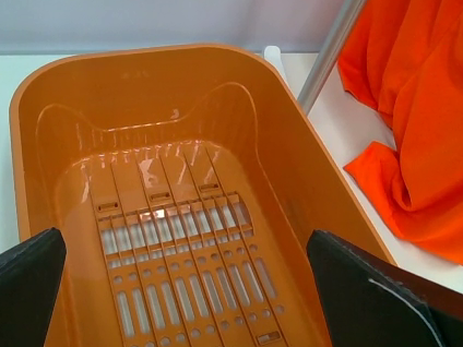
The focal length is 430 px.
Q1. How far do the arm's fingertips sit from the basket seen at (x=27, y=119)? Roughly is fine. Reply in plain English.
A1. Straight-line range from the fingertips to the basket seen at (x=27, y=119): 31 centimetres.

